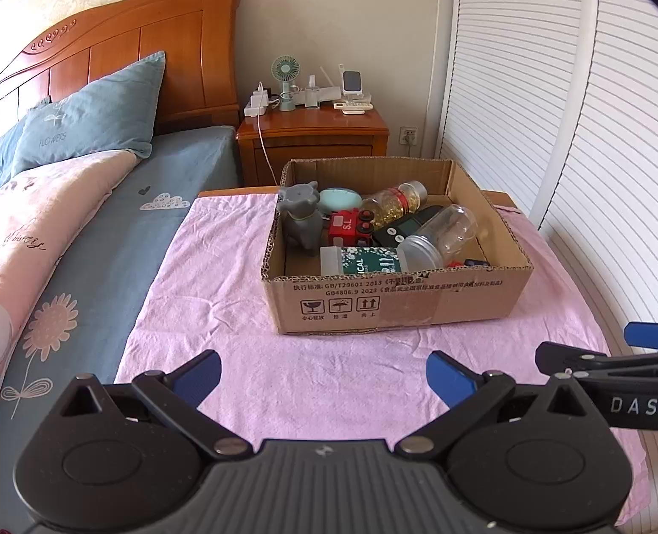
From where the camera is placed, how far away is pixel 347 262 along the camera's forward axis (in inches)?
11.50

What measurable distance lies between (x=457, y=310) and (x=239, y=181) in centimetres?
88.5

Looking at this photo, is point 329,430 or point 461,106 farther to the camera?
point 461,106

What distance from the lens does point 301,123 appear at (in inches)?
36.11

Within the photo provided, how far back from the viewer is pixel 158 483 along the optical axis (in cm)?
4.2

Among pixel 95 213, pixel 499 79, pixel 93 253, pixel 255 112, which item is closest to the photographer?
pixel 93 253

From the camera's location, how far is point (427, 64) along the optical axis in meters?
1.085

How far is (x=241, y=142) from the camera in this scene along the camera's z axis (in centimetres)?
90.3

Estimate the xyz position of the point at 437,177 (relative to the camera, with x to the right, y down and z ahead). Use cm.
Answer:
(16.6, -13.8, 45.3)

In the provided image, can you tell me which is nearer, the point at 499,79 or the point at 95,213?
the point at 95,213

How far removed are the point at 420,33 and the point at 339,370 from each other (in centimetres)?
131.9

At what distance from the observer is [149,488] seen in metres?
0.040

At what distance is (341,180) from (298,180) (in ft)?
0.204

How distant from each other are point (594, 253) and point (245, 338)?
0.637 m

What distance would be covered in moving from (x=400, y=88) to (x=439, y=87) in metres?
0.169

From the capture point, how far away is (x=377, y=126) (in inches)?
36.02

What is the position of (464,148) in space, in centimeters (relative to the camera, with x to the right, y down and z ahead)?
(51.6, -45.7, 107.0)

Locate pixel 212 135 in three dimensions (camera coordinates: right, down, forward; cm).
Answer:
(-37.8, -43.2, 92.2)

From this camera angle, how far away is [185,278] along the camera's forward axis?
14.12 inches

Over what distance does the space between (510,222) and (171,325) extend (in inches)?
19.44

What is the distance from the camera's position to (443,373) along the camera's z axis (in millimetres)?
117

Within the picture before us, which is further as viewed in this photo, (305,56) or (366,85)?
(366,85)

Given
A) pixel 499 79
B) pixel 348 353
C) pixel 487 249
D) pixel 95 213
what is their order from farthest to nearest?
pixel 499 79 → pixel 95 213 → pixel 487 249 → pixel 348 353
